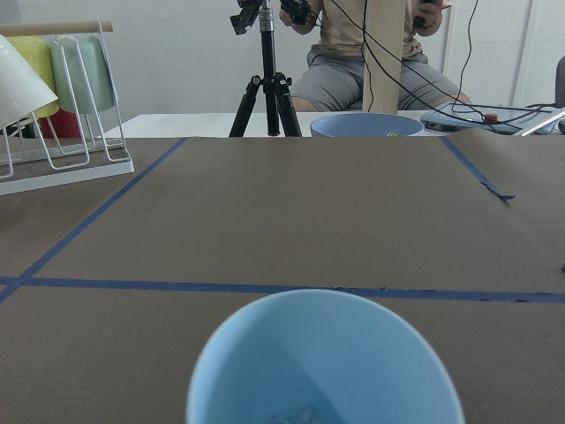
Looking through the camera, the point at x=207, y=384 is about 16.3 cm away.
The depth of the point at x=137, y=376 is 22.3 cm.
The point at x=342, y=306 lies at roughly 18.2 cm from the camera.
Taking depth into account, the point at x=455, y=139 and the point at x=137, y=376 are 53.9 cm apart.
From where the picture was taken, the point at x=419, y=170 is about 49.4 cm away.
